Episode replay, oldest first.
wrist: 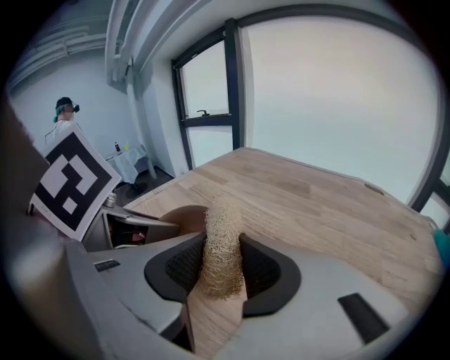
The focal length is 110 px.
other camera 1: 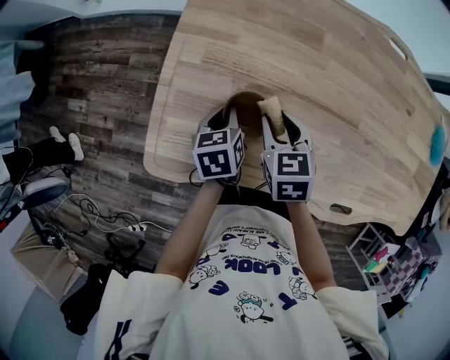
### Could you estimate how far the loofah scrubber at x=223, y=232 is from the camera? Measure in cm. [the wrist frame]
9.4 centimeters

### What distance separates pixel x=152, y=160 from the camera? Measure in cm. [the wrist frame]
202.8 centimeters

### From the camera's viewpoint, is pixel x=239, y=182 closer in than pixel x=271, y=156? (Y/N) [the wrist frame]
Y

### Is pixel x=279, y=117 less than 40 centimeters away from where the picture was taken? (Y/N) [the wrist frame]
N

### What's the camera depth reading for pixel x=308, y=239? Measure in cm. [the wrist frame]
14.3 centimeters

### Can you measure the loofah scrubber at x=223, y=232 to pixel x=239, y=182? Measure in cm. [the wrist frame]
21.4 centimeters

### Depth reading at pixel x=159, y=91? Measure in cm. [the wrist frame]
92.1 centimeters

